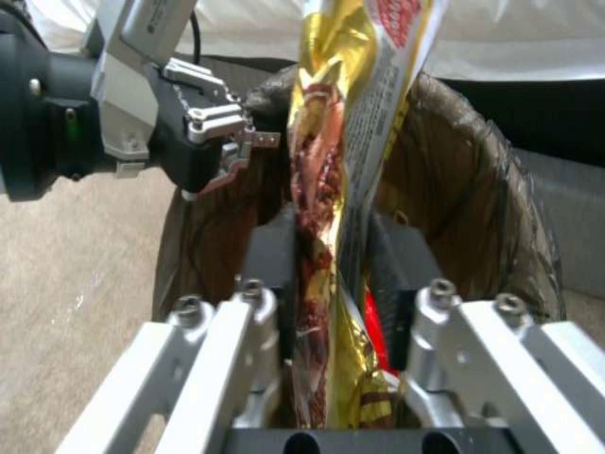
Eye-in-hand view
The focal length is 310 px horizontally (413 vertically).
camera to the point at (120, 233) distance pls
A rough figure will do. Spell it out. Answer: Twenty-eight inches.
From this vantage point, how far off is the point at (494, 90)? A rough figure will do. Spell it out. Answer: Seventeen inches.
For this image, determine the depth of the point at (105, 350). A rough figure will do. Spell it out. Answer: Twenty-three inches.
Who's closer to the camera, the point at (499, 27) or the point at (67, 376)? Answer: The point at (499, 27).
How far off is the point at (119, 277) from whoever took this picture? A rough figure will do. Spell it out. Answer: Twenty-six inches.
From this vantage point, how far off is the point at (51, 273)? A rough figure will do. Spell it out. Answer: Twenty-seven inches.
